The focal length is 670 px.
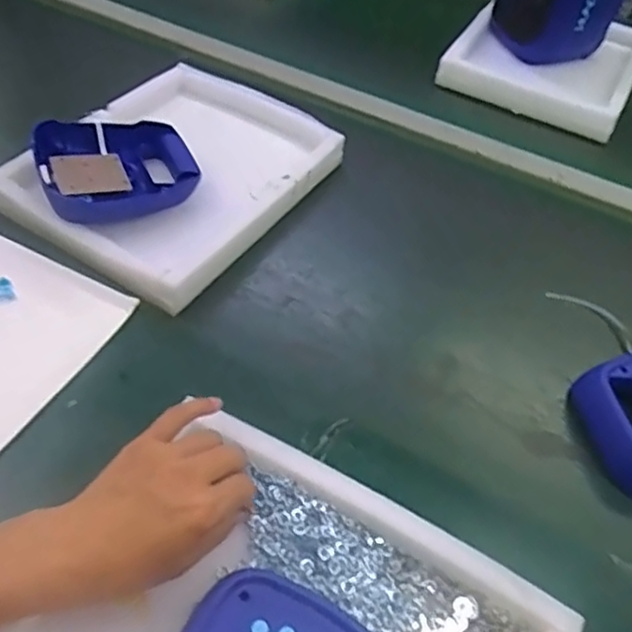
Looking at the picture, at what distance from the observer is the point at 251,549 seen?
0.524 metres

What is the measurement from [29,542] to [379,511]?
0.262 m

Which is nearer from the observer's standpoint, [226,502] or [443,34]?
[226,502]

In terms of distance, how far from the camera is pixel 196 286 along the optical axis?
70.9cm

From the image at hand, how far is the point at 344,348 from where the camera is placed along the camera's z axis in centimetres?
70.9

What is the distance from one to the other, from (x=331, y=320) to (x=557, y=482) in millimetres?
273

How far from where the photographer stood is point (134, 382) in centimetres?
64.4

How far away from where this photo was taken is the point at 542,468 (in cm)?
64.0

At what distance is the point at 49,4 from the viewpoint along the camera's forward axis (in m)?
1.146

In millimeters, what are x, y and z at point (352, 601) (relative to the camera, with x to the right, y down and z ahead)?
(27, 210, 508)

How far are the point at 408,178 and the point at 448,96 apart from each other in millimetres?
265

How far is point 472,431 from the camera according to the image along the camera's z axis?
65.6 cm

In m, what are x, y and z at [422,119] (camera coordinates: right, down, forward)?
(0.154, -0.285, 0.953)

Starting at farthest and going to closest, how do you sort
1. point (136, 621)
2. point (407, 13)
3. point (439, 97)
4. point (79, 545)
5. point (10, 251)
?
1. point (407, 13)
2. point (439, 97)
3. point (10, 251)
4. point (136, 621)
5. point (79, 545)

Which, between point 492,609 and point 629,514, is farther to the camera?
point 629,514

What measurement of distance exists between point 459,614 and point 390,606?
0.051m

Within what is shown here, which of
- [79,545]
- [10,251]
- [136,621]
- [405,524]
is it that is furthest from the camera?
[10,251]

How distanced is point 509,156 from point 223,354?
20.44 inches

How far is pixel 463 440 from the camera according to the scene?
0.647 metres

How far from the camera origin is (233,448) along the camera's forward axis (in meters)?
0.510

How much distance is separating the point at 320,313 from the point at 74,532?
1.210ft

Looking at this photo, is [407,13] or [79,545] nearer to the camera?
[79,545]

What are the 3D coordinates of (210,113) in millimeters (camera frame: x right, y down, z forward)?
(-144, -275, 891)
